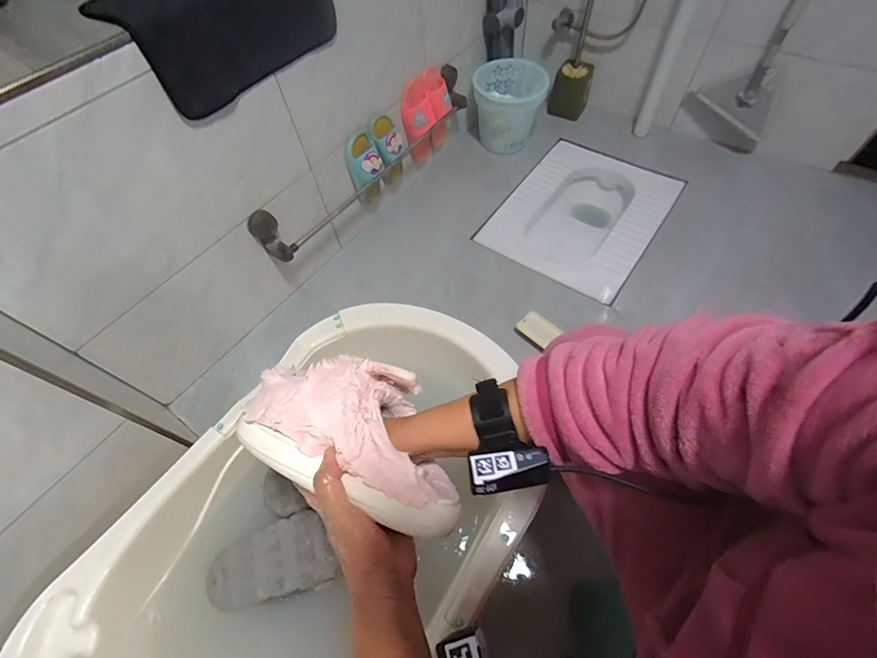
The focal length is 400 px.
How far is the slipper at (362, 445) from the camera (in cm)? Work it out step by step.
Opposite edges: (245, 410), (461, 506)
Actual size across the view ≈ 23.7 cm
Apparent size = √((461 - 245)² + (506 - 410)²) = 236 px
Distance from the camera = focal length × actual size / apparent size = 400 × 23.7 / 236 = 40.2 cm
